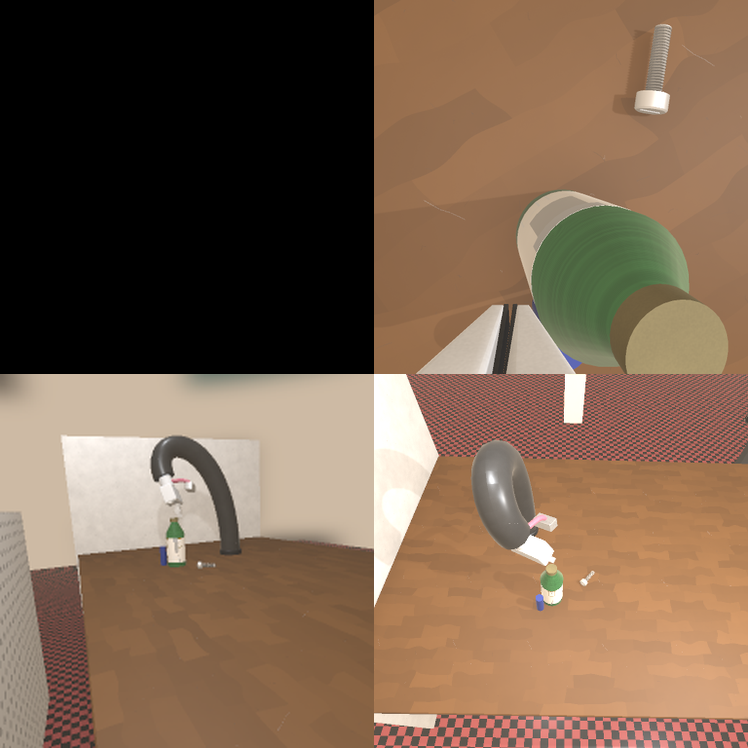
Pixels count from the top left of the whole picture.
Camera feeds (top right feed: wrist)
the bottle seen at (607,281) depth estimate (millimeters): 121
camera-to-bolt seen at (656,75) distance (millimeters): 252
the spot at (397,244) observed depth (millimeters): 243
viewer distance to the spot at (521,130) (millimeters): 253
